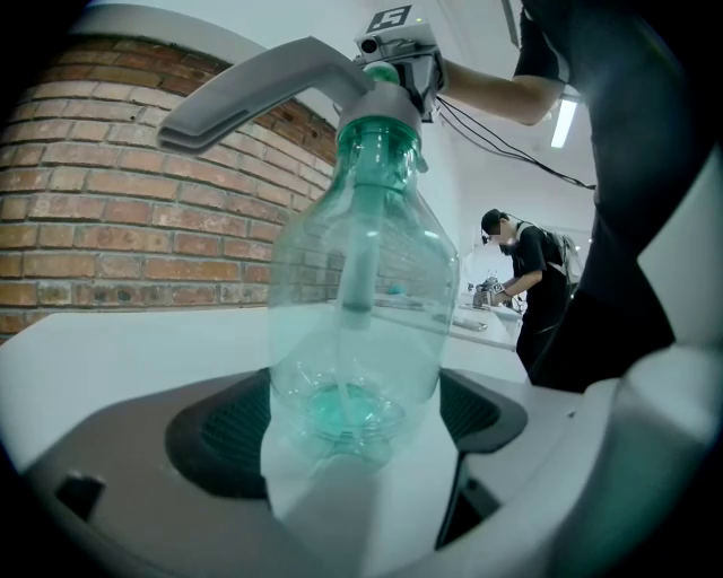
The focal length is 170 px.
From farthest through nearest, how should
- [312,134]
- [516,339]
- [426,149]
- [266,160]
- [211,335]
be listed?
[426,149], [516,339], [312,134], [266,160], [211,335]

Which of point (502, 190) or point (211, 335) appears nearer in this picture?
point (211, 335)

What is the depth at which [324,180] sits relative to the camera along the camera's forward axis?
56.3 cm

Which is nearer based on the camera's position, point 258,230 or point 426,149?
point 258,230

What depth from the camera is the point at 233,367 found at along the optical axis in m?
0.17

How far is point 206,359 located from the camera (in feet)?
0.53

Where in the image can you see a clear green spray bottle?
(356, 306)

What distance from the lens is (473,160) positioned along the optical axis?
217.5cm

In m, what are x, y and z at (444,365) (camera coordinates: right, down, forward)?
(0.133, 0.118, 0.240)

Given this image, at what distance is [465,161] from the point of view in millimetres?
2249

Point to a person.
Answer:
[525,265]

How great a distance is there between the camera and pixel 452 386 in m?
0.07

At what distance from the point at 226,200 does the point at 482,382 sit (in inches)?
21.40

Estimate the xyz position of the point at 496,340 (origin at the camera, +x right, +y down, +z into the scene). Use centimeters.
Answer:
(31.4, 11.6, 32.3)

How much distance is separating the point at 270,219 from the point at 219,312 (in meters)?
0.29

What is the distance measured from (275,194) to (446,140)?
2.34 m

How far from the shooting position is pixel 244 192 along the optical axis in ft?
1.20

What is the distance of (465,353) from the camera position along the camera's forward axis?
282 mm

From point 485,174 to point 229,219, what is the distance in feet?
12.40
